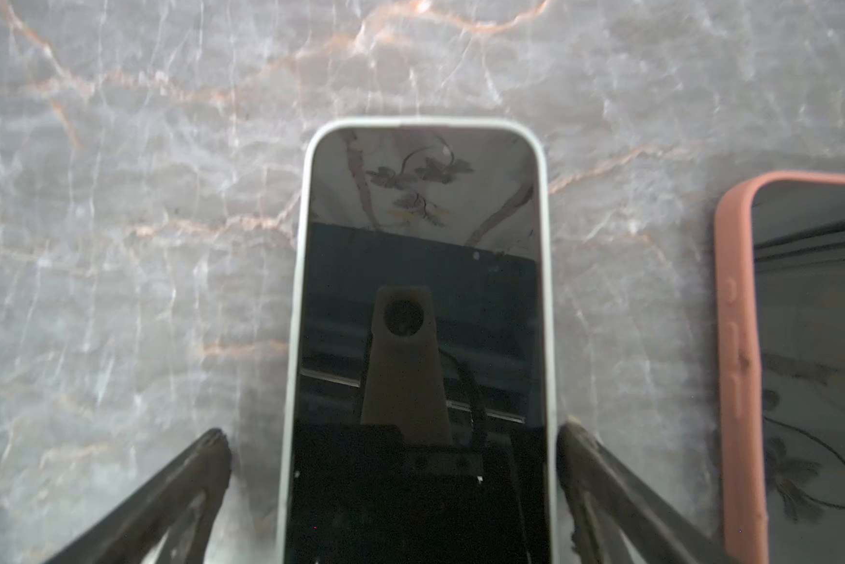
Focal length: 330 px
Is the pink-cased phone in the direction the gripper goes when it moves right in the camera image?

yes

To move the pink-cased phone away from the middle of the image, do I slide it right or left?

right

